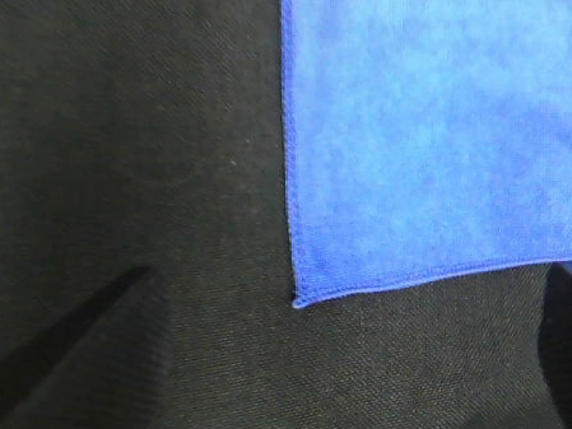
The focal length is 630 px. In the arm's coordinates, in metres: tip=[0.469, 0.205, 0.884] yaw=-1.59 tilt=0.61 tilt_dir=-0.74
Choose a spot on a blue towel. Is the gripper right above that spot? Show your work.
Blue towel: at (526, 78)
Where the gripper would land: (194, 249)
Error right in the image ≈ 0.173 m
Error up in the image ≈ 0.086 m
Image right, in the arm's axes = (cos(yaw), sin(yaw)) = (cos(-1.59), sin(-1.59)) = (-0.019, -1.000)
Image up, in the arm's axes = (-sin(yaw), cos(yaw)) = (1.000, -0.019)
Move = error right · image right + error up · image up = 0.173 · (-0.019, -1.000) + 0.086 · (1.000, -0.019) = (0.083, -0.175) m
Target = tip + move = (0.469, 0.205) + (0.083, -0.175) = (0.552, 0.030) m
Distance to move = √(0.083² + (-0.175)²) = 0.194 m
Lined up (within 0.02 m)? 0.194 ≥ 0.02, so no
